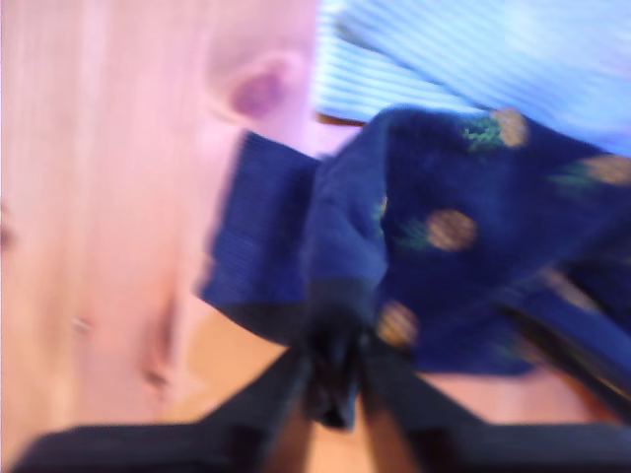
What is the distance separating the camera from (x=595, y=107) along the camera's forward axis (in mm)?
164

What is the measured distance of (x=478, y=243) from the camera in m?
0.164

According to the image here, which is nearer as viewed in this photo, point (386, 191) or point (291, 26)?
point (386, 191)

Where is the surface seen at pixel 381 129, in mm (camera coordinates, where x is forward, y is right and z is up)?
(165, 22, 42)

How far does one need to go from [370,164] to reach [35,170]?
0.706ft

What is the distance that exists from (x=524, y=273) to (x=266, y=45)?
155 millimetres

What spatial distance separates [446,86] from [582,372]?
0.122 metres

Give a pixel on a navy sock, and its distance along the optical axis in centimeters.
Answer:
[454,237], 16.7 centimeters

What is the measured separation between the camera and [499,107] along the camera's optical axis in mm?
173

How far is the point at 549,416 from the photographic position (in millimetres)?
175

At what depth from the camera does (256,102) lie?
0.713 feet

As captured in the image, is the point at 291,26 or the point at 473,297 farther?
the point at 291,26

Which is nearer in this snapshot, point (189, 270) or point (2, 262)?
point (189, 270)

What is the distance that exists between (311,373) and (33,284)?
0.758 feet

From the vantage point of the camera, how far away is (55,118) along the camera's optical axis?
0.256 m

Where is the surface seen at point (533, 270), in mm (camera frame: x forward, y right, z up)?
(157, 74, -10)

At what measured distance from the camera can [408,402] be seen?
8.6 cm

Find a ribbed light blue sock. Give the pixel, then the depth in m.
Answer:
[474, 49], 0.181 m

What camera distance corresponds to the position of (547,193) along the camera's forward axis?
6.25 inches
